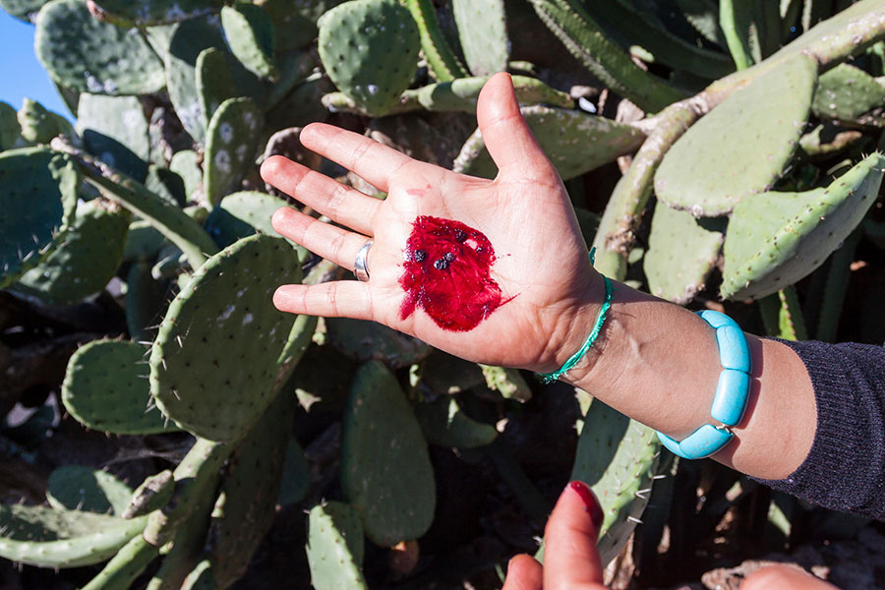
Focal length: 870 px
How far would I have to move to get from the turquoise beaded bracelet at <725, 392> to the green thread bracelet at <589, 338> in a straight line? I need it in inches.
About 2.7 inches apart.

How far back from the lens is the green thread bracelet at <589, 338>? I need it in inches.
That's 17.1 inches.

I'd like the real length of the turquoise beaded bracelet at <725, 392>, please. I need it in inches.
My estimate is 2.6 inches.

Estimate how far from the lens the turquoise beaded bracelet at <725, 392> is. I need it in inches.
Roughly 16.4 inches.

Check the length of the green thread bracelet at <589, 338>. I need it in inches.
Approximately 2.4 inches.

